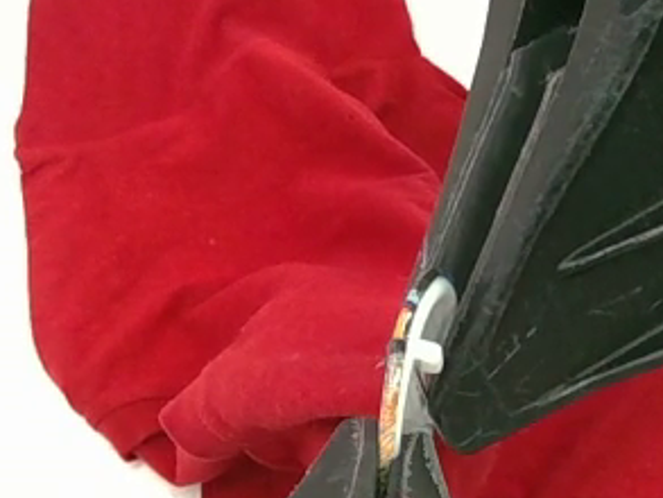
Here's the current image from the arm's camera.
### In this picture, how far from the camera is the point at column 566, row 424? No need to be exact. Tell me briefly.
39 centimetres.

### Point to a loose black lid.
I don't see a loose black lid.

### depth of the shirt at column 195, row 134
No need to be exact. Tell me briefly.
Somewhere near 44 centimetres.

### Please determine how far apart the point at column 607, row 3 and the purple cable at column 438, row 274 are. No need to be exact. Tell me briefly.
This photo doesn't show any purple cable.

